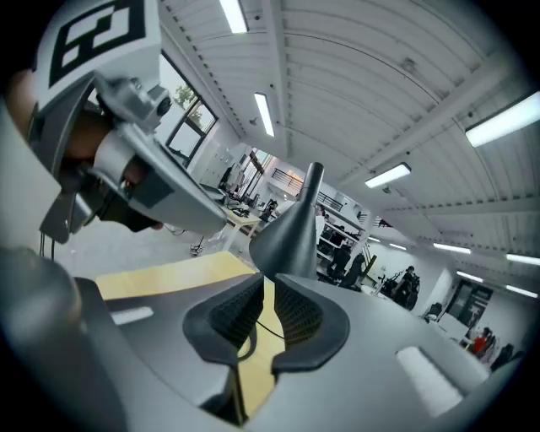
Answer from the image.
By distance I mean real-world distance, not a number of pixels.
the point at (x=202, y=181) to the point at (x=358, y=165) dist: 5.1 metres
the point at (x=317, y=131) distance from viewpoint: 2.9 metres
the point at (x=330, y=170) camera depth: 4.5 metres
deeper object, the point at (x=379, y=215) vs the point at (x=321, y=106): The point at (x=379, y=215)
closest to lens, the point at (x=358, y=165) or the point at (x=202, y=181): The point at (x=358, y=165)
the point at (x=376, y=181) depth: 2.5 metres
